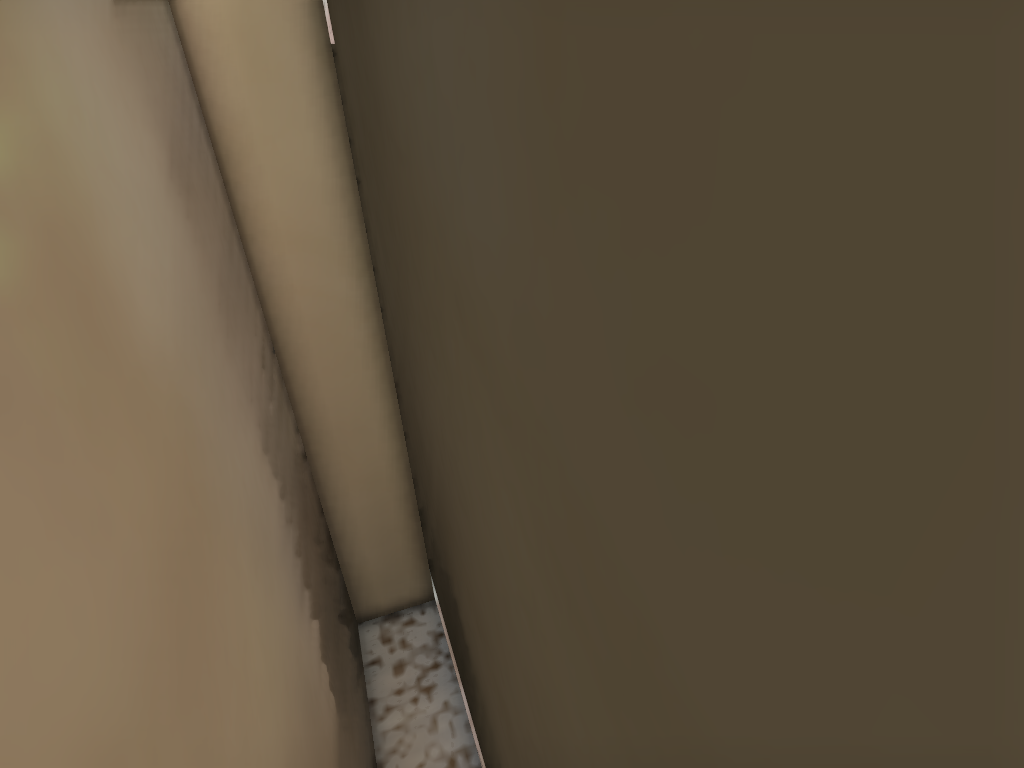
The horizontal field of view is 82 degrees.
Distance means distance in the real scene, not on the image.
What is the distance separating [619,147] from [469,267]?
130mm

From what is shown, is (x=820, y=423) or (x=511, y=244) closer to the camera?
(x=820, y=423)

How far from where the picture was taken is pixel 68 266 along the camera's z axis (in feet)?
0.700

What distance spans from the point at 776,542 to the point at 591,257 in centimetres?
6.3

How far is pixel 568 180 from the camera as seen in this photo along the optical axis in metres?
0.120

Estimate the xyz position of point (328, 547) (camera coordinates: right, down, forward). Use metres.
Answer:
(-0.266, 0.237, 0.849)

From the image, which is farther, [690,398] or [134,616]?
[134,616]

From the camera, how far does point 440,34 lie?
0.190 m

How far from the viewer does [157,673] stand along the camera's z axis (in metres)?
0.211

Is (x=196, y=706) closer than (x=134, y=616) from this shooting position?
No

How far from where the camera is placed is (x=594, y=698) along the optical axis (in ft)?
0.612

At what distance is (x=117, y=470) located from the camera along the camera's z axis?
21.6 cm

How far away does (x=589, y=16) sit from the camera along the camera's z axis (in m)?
0.098

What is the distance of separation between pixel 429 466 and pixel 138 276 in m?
0.335

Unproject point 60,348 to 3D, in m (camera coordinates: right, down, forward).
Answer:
(-0.149, -0.012, 0.194)

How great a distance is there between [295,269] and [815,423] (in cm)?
71.6

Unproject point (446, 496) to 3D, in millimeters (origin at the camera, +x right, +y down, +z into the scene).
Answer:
(-54, 93, 485)

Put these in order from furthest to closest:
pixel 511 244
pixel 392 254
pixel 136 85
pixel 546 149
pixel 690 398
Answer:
pixel 392 254, pixel 136 85, pixel 511 244, pixel 546 149, pixel 690 398

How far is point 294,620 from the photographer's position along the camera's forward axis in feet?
1.576

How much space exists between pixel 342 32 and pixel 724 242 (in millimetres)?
506

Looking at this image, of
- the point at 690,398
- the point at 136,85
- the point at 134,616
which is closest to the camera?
the point at 690,398

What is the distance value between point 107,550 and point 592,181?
0.641 feet

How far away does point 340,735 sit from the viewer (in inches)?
22.80
